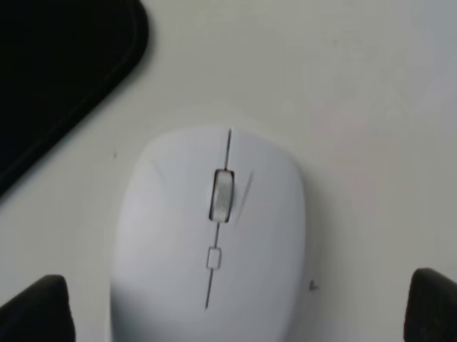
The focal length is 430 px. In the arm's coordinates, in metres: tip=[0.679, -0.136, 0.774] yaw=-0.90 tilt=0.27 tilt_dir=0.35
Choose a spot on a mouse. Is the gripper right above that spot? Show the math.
Mouse: at (208, 266)
Spot straight below the gripper: (227, 247)
Error right in the picture ≈ -0.006 m
Error up in the picture ≈ -0.007 m
Picture right, in the arm's axes = (cos(yaw), sin(yaw)) = (cos(-0.90), sin(-0.90)) = (0.622, -0.783)
Picture up, in the arm's axes = (-sin(yaw), cos(yaw)) = (0.783, 0.622)
Move = error right × picture right + error up × picture up = -0.006 × (0.622, -0.783) + (-0.007) × (0.783, 0.622) = (-0.009, 0.000) m
Target = tip + move = (0.679, -0.136) + (-0.009, 0.000) = (0.670, -0.136) m
Distance to move = √((-0.009)² + 0.000²) = 0.009 m
Lined up (within 0.02 m)? 0.009 < 0.02, so yes
